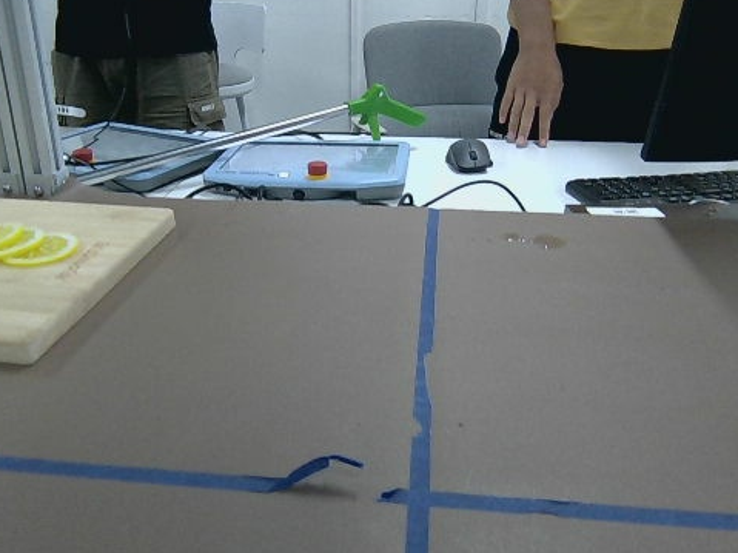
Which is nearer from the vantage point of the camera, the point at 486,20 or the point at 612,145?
the point at 612,145

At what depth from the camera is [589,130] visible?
4.431 ft

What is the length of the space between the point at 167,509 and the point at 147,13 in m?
1.481

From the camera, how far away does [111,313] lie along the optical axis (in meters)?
0.491

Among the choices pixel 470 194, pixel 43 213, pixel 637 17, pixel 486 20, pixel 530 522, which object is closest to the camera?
pixel 530 522

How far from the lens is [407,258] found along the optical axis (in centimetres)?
58.5

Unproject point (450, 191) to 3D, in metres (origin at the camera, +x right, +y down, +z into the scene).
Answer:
(0.121, -0.126, 1.059)

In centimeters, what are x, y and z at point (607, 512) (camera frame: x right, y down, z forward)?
(10.9, 10.7, 32.8)

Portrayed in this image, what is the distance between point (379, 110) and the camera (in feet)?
3.957

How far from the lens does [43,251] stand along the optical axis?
1.742 feet

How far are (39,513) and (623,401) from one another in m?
0.309

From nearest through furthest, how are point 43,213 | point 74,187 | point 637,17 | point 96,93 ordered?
point 43,213 < point 74,187 < point 637,17 < point 96,93

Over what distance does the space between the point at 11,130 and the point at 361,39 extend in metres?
1.955

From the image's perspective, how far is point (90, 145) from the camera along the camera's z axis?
3.811ft

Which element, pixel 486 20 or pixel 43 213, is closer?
pixel 43 213

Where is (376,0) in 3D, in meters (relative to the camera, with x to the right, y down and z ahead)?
(0.026, -0.937, 2.412)

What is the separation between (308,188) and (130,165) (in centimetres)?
26.4

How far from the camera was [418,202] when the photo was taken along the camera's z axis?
1019mm

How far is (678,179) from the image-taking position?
1.069m

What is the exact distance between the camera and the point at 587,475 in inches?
13.81

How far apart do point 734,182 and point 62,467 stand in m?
1.005

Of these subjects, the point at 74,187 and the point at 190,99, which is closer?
the point at 74,187

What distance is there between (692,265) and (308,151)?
0.699 m
